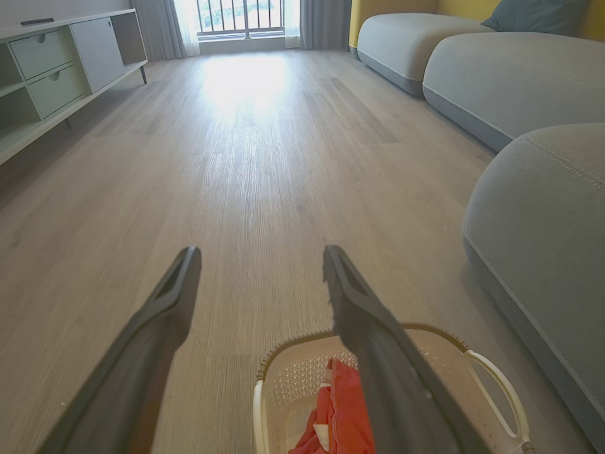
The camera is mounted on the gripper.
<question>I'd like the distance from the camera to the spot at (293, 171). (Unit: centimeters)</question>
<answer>111.2</answer>
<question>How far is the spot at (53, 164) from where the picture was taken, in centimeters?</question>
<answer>117.9</answer>
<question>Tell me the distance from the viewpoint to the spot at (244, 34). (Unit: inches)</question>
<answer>115.5</answer>
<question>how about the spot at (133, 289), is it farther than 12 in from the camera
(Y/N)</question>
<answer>Y</answer>
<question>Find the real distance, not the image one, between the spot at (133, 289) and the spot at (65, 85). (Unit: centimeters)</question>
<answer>110.3</answer>
